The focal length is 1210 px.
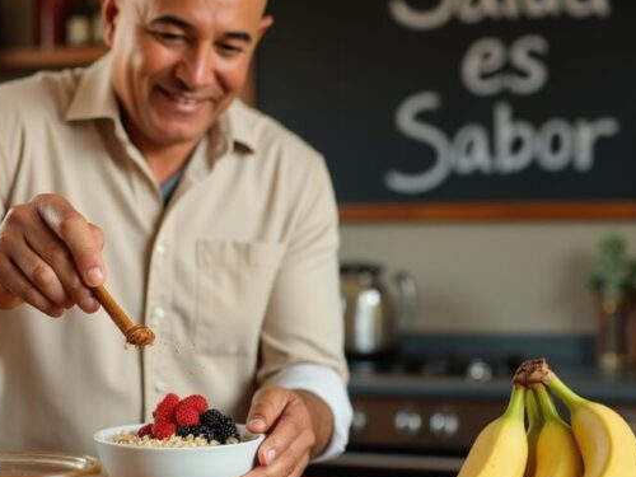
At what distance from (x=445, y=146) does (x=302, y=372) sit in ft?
6.32

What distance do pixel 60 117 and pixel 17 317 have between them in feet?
1.07

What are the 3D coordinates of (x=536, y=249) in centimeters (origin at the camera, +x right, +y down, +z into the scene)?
(62, 3, 355)

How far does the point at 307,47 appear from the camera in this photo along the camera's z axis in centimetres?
365

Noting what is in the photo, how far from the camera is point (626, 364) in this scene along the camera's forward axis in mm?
3400

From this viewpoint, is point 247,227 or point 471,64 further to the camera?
point 471,64

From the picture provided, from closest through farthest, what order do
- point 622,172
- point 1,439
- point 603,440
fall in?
point 603,440
point 1,439
point 622,172

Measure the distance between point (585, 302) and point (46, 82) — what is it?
207 cm

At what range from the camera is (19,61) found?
362cm

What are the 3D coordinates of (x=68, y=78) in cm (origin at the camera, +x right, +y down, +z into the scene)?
(-40, -26, 193)

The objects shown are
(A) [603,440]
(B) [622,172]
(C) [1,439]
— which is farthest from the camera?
(B) [622,172]

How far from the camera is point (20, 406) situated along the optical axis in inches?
68.9

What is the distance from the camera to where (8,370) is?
1753mm

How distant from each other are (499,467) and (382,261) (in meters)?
2.51

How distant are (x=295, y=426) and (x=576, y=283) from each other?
7.53ft

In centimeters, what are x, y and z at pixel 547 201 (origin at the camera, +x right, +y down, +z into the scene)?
(65, -10, 352)

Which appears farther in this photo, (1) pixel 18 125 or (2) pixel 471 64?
(2) pixel 471 64

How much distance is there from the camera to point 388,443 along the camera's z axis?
3.00 m

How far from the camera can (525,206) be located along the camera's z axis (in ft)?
11.6

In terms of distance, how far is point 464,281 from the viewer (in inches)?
141

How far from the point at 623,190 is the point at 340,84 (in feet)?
2.83

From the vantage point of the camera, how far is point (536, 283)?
3550 millimetres
